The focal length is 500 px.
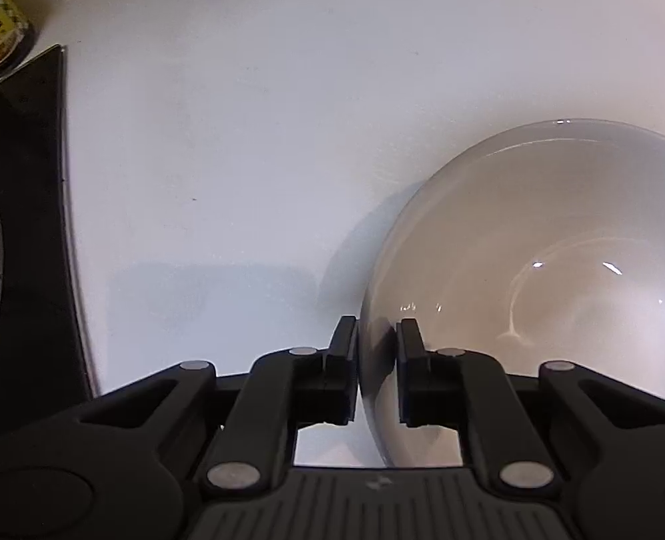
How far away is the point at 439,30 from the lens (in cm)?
28.2

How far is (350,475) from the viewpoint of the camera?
6.5 centimetres

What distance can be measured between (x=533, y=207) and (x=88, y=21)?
383mm

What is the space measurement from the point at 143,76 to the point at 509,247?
0.886 feet

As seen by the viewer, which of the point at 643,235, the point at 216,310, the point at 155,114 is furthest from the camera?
the point at 155,114

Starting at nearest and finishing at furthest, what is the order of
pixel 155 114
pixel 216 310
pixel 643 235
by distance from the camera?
pixel 643 235
pixel 216 310
pixel 155 114

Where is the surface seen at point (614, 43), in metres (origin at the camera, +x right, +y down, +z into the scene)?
(0.179, -0.143, 0.259)

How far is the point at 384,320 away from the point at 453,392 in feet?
0.19

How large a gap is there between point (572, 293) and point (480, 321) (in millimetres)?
39

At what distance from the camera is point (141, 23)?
1.093ft

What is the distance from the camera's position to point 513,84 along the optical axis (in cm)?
26.1

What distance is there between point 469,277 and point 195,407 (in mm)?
117

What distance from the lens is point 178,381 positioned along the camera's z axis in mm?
91

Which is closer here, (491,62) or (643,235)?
(643,235)

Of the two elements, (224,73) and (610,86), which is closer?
(610,86)

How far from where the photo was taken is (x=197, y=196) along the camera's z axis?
0.886 feet

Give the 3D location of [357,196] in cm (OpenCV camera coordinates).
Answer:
(1.3, -3.7, 25.4)

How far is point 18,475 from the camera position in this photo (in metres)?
0.06

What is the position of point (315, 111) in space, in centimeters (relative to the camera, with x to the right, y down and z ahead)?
(-1.1, -9.0, 27.6)

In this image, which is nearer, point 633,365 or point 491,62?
point 633,365

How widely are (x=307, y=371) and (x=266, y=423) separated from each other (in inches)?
1.11

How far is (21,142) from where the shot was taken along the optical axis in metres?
0.31

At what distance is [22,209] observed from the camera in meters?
0.29
